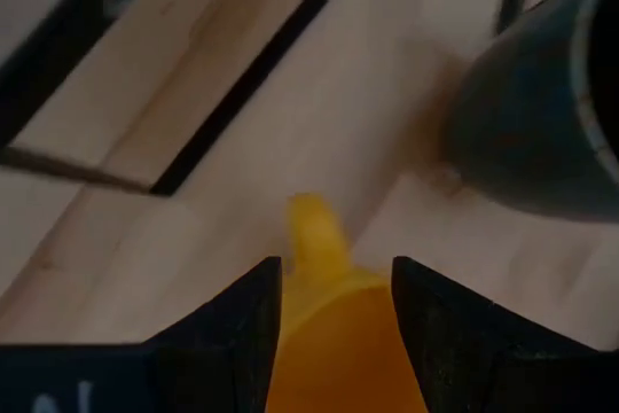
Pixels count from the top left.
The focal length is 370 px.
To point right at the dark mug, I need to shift 7.2 centimetres to the right and 4.0 centimetres up.
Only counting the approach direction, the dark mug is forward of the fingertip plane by 2.7 centimetres.
